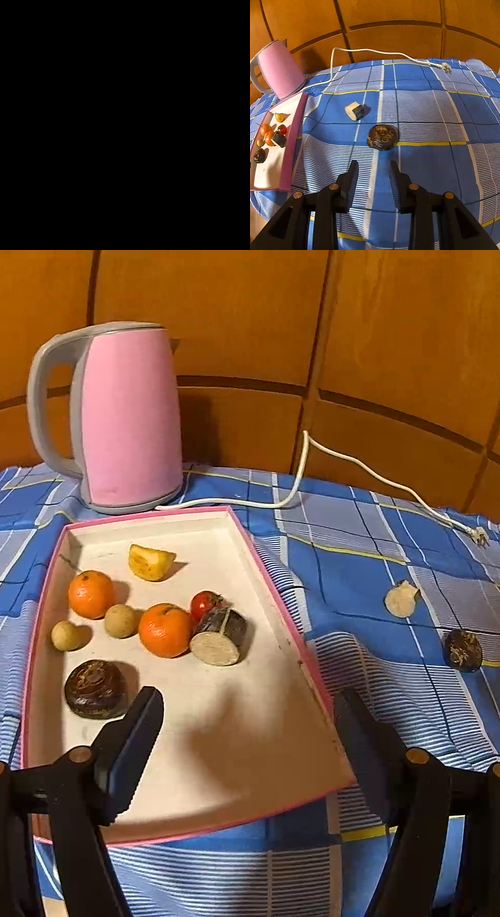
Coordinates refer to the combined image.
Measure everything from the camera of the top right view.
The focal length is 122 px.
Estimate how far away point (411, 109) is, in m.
0.24
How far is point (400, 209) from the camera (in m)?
0.06
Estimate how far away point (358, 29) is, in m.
0.34
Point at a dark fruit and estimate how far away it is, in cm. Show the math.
Position in the image: (382, 137)
Opposite edges: (368, 134), (397, 140)
Size in the image = √((397 - 368)² + (140 - 134)²) = 30 px
Actual size ≈ 4.7 cm
Depth = focal length · actual size / size in the image = 122 · 4.7 / 30 = 19.1 cm
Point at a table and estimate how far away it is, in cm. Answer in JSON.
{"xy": [435, 112], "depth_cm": 22.9}
